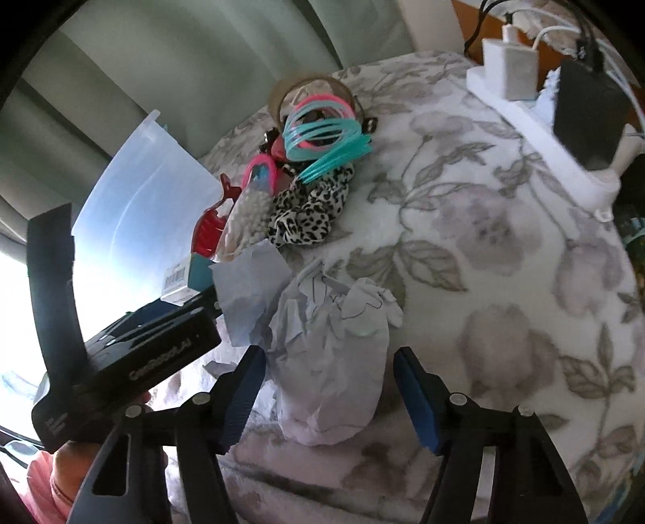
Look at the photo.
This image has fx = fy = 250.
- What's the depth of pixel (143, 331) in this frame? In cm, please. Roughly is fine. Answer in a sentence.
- The camera sees pixel (143, 331) at a depth of 10 cm.
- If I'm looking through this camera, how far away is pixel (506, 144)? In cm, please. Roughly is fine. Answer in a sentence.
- The range from the camera to pixel (506, 144) is 14 cm.
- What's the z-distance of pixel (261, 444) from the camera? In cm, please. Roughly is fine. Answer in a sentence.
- From the viewpoint of this photo, pixel (261, 444) is 13 cm away.
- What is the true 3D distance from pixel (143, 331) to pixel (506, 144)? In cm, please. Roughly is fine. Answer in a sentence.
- Measured point to point, pixel (143, 331) and pixel (506, 144) are 28 cm apart.
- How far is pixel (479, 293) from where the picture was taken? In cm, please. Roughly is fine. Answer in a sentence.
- In camera coordinates, pixel (479, 293) has a depth of 12 cm.
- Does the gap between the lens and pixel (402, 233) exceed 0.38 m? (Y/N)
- N.
